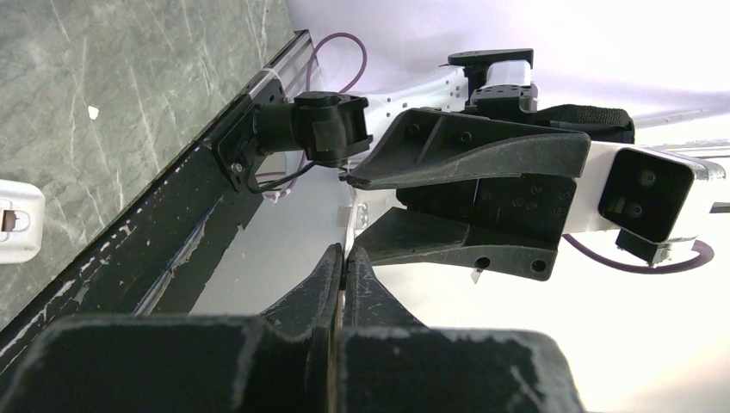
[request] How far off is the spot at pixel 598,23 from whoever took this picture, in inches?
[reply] 23.2 in
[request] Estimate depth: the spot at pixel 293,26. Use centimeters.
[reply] 66.0 cm
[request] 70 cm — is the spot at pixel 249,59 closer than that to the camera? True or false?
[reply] true
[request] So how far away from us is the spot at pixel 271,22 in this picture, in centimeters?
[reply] 55.9 cm
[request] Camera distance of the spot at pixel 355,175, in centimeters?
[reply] 16.2 cm
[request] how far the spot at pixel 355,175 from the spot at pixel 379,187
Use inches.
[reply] 0.4 in
